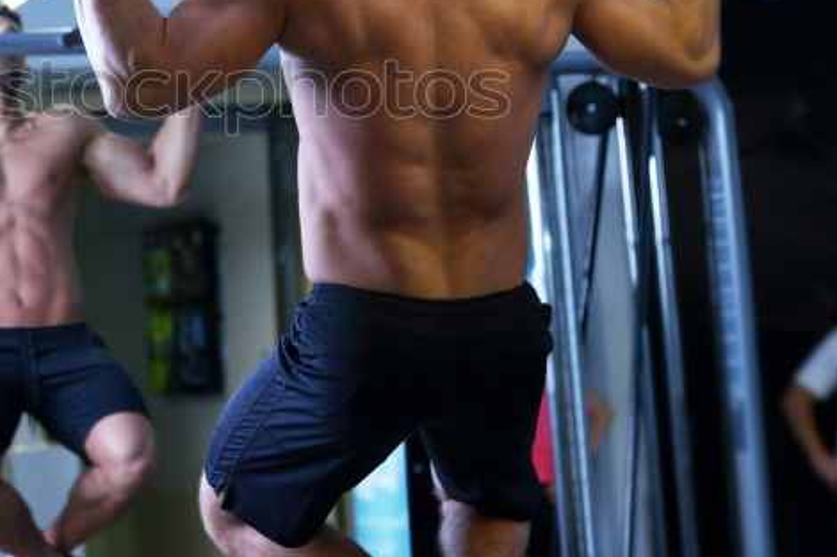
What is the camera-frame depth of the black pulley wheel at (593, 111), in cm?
416.8
